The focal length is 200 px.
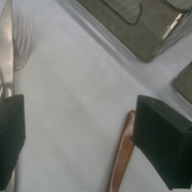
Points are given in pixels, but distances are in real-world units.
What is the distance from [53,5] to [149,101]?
22.3cm

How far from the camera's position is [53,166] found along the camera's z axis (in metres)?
0.18

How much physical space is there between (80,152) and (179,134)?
0.13 metres

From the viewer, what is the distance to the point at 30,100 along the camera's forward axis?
0.20 m

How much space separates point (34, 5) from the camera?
0.838ft

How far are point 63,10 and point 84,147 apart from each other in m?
0.18

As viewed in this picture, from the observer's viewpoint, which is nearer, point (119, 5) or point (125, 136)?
point (125, 136)

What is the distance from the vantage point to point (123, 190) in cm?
18.0

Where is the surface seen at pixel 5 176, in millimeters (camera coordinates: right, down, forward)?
(-33, 29, 67)

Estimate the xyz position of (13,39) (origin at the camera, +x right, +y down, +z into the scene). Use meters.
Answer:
(-0.093, -0.064, 0.211)

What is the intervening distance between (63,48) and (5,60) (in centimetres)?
6.9

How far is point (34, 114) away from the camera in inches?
7.60

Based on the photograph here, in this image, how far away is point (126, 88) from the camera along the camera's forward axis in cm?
22.5

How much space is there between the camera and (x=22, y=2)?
254 mm

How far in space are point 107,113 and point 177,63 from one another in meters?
0.11

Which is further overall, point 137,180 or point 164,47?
point 164,47

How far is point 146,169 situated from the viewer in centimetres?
19.2

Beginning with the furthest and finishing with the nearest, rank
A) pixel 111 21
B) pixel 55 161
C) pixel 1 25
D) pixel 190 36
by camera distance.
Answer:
1. pixel 190 36
2. pixel 111 21
3. pixel 1 25
4. pixel 55 161

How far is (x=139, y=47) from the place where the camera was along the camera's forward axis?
0.23 meters

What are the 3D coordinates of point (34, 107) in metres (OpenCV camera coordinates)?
(-0.063, 0.012, 0.196)

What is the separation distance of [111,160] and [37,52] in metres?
0.14

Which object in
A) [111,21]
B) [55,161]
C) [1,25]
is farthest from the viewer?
[111,21]

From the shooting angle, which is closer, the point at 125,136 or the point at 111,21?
the point at 125,136
